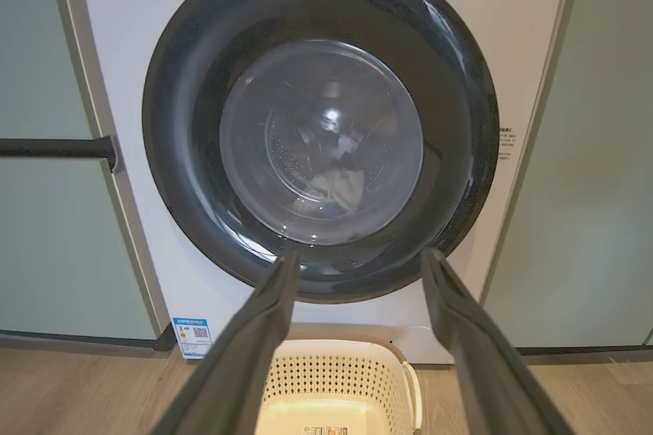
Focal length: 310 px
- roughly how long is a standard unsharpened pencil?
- About 19 cm
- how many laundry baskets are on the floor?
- There is one basket on the floor.
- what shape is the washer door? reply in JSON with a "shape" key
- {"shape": "round"}
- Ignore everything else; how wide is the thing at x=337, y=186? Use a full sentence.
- The width across the thing at x=337, y=186 works out to 8.7 cm.
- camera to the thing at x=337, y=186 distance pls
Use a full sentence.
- From the viewpoint of this photo, the thing at x=337, y=186 is 49.8 cm away.
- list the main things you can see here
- I can see a front-loading washing machine with some fabric inside, a cream plastic basket, pale green cabinets, a wood-look floor and two gripper fingers.
